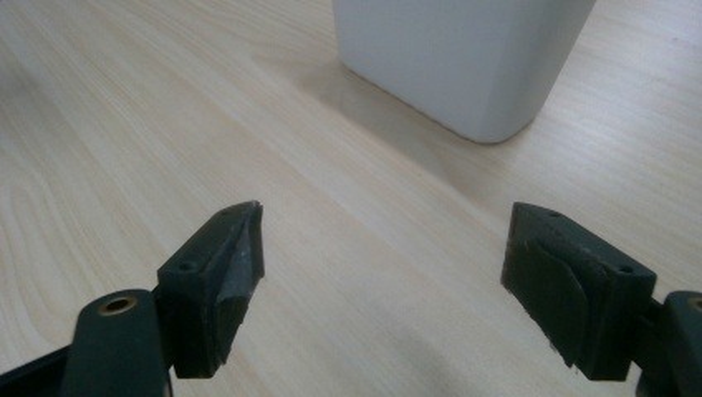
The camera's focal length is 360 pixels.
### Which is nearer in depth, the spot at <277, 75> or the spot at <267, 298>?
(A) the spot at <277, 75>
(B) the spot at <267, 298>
(B) the spot at <267, 298>

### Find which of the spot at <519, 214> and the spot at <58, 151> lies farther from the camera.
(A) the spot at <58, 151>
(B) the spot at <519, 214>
(A) the spot at <58, 151>

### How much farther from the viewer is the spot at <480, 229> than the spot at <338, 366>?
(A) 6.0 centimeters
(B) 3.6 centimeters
(B) 3.6 centimeters

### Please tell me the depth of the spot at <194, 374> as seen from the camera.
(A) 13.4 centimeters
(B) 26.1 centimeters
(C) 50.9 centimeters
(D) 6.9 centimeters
(D) 6.9 centimeters

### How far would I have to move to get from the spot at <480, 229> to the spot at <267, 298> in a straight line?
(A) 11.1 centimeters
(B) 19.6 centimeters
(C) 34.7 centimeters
(A) 11.1 centimeters

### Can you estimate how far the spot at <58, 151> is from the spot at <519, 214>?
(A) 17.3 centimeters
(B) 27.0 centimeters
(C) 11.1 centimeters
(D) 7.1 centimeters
(B) 27.0 centimeters

